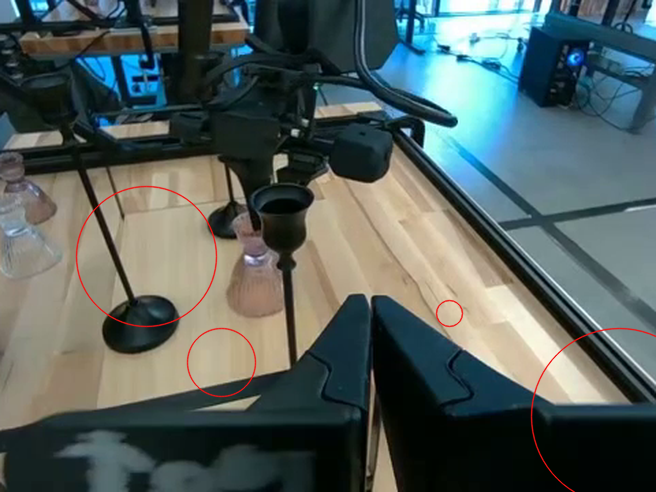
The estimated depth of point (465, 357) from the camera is 0.07 m.
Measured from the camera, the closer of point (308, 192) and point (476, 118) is point (308, 192).
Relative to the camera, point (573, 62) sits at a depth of 3.47 m.
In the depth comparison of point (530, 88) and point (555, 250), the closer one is point (555, 250).
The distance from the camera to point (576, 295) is 1.92 m.
